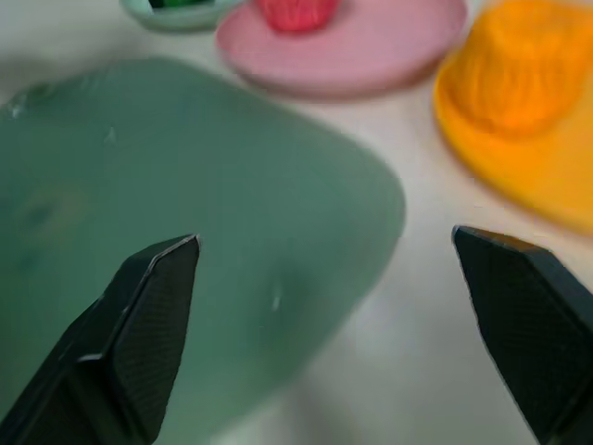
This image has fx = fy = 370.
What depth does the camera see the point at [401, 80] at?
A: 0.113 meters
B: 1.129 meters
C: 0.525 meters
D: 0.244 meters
D: 0.244 meters
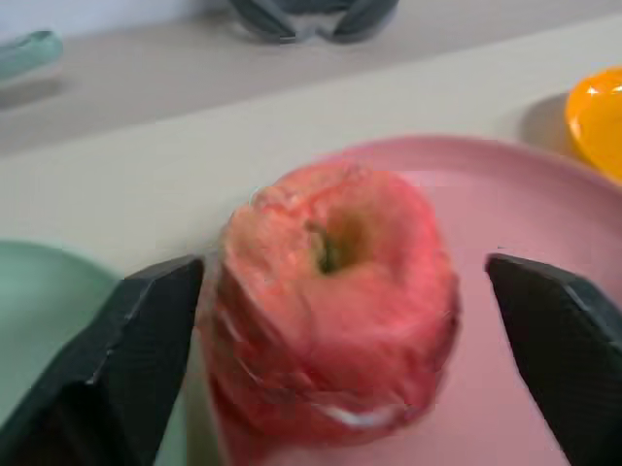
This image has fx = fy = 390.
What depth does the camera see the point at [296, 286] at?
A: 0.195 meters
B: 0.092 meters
B: 0.092 meters
